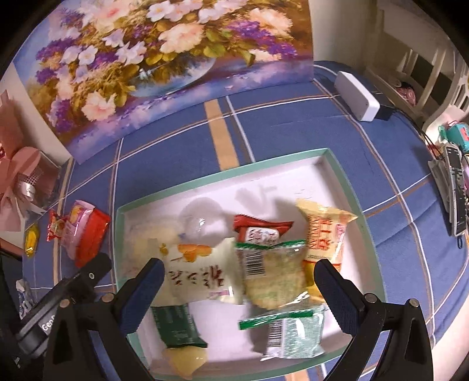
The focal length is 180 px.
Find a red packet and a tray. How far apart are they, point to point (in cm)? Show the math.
Red packet: pixel (253, 230), depth ≈ 17.5 cm
Tray: pixel (263, 189), depth ≈ 21.7 cm
Difference in the image plane ≈ 4.7 cm
Depth difference = 21.7 − 17.5 = 4.2 cm
Straight-line distance = √(difference in the image plane² + depth difference²) = √(4.7² + 4.2²) = 6.3 cm
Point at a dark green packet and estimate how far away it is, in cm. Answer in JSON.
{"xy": [175, 322], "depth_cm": 14.9}
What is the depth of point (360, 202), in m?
0.194
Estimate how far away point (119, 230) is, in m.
0.202
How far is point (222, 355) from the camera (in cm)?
15.2
